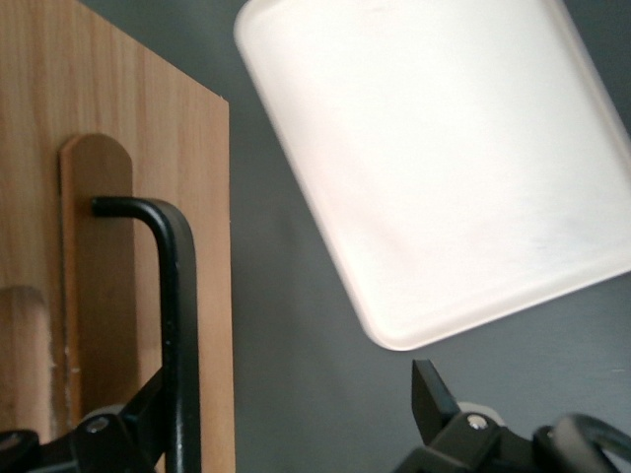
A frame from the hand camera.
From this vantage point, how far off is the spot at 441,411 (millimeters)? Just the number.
105
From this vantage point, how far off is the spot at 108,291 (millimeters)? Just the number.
136
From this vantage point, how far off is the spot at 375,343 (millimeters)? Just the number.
383
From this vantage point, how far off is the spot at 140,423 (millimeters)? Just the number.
105
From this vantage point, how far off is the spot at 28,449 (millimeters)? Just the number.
89
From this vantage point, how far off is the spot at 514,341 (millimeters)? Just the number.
353
